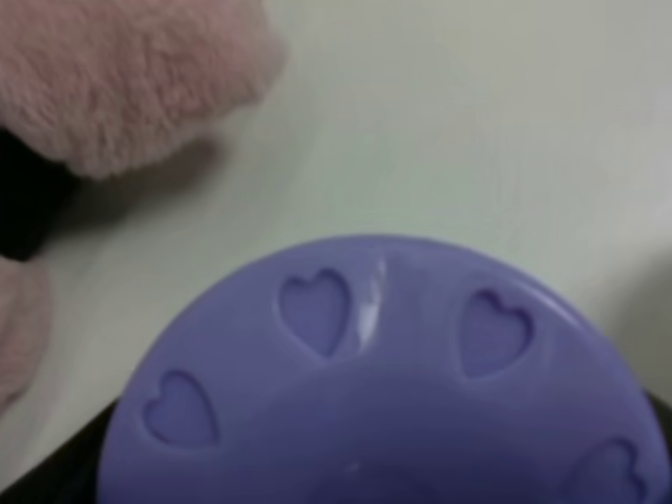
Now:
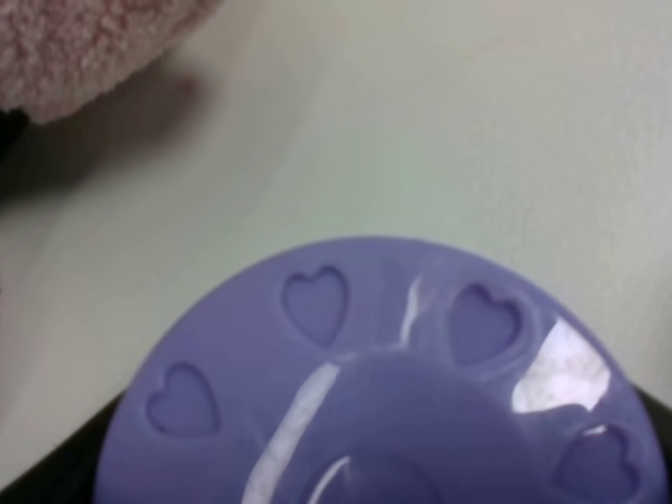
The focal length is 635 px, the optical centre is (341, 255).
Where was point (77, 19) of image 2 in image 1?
[145, 120]
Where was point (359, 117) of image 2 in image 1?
[343, 179]
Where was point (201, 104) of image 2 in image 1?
[218, 162]
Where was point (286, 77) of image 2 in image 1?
[286, 144]
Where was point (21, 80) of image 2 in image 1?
[98, 158]
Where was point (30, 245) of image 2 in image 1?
[78, 270]
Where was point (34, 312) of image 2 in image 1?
[81, 324]
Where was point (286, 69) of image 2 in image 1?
[286, 138]
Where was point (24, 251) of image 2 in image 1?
[73, 275]
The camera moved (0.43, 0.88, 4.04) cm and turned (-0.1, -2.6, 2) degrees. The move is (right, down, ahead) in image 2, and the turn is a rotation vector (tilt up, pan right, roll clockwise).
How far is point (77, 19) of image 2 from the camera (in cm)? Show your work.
In image 1: (145, 120)
Lens distortion: small
Corrected for the turn = (145, 120) rotated by (0.1, 2.6, -2) degrees = (172, 127)
Parallax in y = 127 - 19 = 108 px
Pixels from centre = 127 - 255 = -128 px
Depth = (focal length · move down - pixels from centre · move ahead) / parallax = (635 · 0.88 - (-128) · 4.04) / 108 = (558.8 - (-517.12)) / 108 = 1075.92 / 108 = 10.0 cm
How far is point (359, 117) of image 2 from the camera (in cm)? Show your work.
In image 1: (343, 179)
Lens distortion: small
Corrected for the turn = (343, 179) rotated by (0.1, 2.6, -2) degrees = (369, 177)
Parallax in y = 177 - 117 = 60 px
Pixels from centre = 177 - 255 = -78 px
Depth = (focal length · move down - pixels from centre · move ahead) / parallax = (635 · 0.88 - (-78) · 4.04) / 60 = (558.8 - (-315.12)) / 60 = 873.92 / 60 = 14.6 cm
